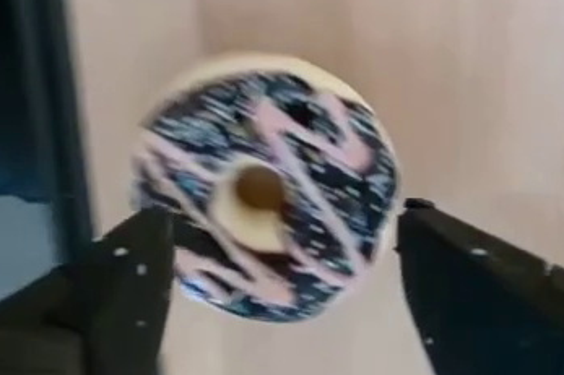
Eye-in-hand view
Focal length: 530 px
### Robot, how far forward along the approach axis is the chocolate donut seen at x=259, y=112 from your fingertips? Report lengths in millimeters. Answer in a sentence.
The forward offset of the chocolate donut seen at x=259, y=112 from the gripper's fingertips along the gripper's pointing direction is 43 mm.

